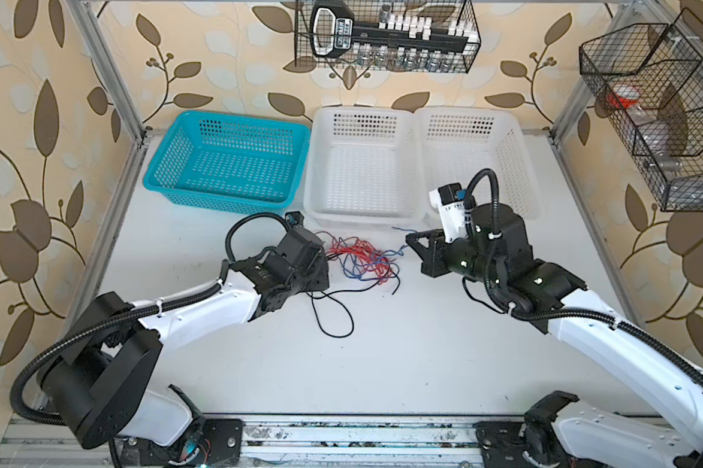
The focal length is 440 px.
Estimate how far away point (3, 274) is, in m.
0.76
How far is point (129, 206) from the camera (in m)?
1.09
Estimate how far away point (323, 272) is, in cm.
78.9
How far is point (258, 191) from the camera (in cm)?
109.6
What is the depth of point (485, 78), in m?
1.12
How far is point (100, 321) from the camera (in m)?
0.43
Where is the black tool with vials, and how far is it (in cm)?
(391, 40), 85.8 cm
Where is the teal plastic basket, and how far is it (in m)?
(246, 164), 1.158 m
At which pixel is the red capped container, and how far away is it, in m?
(625, 96), 0.817 m
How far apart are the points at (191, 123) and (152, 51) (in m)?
0.20
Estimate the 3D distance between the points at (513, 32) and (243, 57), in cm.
63.4
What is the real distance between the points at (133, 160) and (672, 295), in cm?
129.4
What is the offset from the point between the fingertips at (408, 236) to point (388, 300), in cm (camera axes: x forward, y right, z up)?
11.0, -1.9, -14.7
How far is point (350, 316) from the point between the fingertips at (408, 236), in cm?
22.4
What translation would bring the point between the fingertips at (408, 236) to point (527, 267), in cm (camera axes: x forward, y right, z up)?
-18.6, 12.9, -1.8
